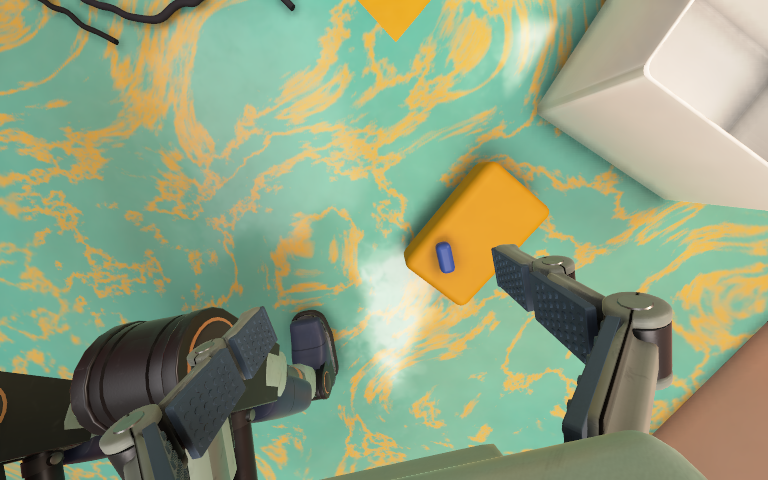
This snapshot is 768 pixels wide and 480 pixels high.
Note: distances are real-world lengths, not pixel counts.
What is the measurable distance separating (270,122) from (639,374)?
63.1 cm

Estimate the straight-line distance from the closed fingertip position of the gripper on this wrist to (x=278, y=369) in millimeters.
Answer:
293

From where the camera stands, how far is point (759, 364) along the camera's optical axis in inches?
25.61

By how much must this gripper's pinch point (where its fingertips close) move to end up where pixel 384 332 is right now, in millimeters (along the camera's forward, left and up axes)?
(512, -3, -193)

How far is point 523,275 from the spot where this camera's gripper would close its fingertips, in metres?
0.079

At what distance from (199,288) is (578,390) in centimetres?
75.8

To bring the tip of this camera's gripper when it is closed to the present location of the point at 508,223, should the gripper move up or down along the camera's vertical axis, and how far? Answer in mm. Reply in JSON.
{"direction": "up", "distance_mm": 64}

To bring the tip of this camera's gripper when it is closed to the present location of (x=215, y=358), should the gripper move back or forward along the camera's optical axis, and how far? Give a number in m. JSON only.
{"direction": "back", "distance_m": 0.046}

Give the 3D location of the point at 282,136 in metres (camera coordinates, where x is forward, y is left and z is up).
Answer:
(0.566, 0.207, 0.211)

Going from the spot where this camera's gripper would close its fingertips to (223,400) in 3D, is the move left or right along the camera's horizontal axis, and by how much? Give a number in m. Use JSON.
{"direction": "left", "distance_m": 0.066}

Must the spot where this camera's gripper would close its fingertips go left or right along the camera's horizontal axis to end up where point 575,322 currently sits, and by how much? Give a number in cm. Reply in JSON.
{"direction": "right", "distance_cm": 6.9}

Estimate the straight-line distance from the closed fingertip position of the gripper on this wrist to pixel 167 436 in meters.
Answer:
0.107

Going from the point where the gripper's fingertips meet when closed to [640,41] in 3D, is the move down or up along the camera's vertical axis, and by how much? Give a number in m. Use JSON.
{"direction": "up", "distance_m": 0.283}

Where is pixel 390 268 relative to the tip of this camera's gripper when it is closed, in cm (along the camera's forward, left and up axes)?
(47.1, -1.7, -3.2)

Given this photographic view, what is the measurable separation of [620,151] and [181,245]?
0.912m

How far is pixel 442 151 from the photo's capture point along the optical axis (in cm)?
57.4

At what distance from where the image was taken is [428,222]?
1.923 ft

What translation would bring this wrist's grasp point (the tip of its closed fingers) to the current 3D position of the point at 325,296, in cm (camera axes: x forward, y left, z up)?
(48.8, 13.6, -10.0)

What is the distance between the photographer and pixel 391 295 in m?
0.654

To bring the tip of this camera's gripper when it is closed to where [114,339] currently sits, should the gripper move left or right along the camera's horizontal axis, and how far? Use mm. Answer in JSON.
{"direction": "left", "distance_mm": 236}
